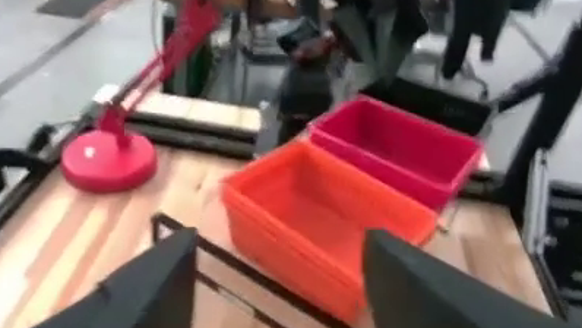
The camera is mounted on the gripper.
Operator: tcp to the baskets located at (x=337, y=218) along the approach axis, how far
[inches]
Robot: roughly 12.9 in
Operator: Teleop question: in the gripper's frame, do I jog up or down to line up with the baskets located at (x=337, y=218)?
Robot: down
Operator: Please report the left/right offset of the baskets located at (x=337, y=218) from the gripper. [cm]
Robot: 8.1 cm to the right
